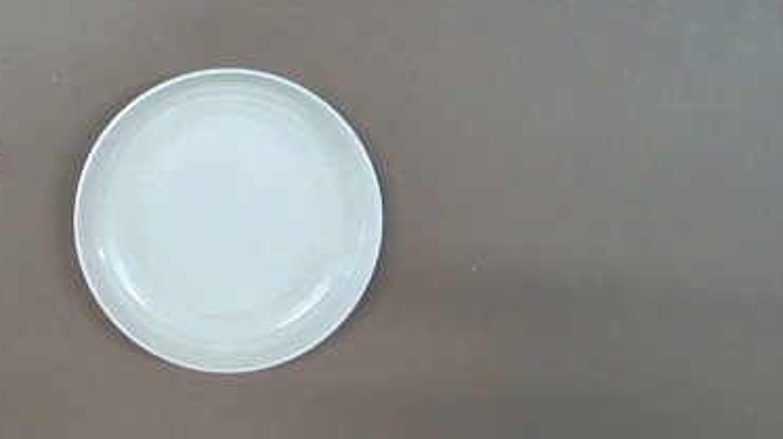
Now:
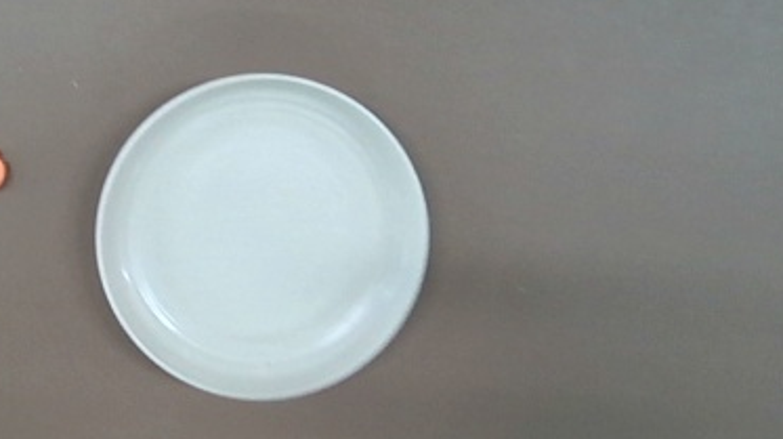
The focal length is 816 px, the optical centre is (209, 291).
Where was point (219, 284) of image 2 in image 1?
[190, 266]
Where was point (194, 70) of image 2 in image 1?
[164, 65]
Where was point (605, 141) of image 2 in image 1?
[548, 130]
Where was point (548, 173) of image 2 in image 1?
[496, 159]
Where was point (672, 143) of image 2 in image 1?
[611, 131]
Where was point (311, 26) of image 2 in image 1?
[273, 24]
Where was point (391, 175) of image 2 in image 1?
[348, 162]
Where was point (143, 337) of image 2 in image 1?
[120, 315]
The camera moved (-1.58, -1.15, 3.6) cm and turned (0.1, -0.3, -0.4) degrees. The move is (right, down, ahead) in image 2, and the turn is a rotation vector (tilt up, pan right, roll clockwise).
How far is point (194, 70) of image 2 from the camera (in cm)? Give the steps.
Same point in image 1: (164, 65)
Lens distortion: small
With the camera's turn undone = (164, 65) rotated by (-0.1, 0.3, 0.4) degrees = (170, 66)
Disparity in x = 170 - 194 = -24 px
Pixels from centre = 170 - 209 = -39 px
Depth = (focal length * move right - pixels from centre * move ahead) / disparity = (816 * (-1.58) - (-39) * 3.6) / (-24) = (-1289.28 - (-140.4)) / (-24) = -1148.88 / (-24) = 47.9 cm
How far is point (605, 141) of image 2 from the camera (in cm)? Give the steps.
Same point in image 1: (548, 130)
Lens distortion: small
With the camera's turn undone = (548, 130) rotated by (-0.1, 0.3, 0.4) degrees = (554, 134)
Disparity in x = 554 - 605 = -51 px
Pixels from centre = 554 - 209 = 345 px
Depth = (focal length * move right - pixels from centre * move ahead) / disparity = (816 * (-1.58) - 345 * 3.6) / (-51) = (-1289.28 - 1242) / (-51) = -2531.28 / (-51) = 49.6 cm
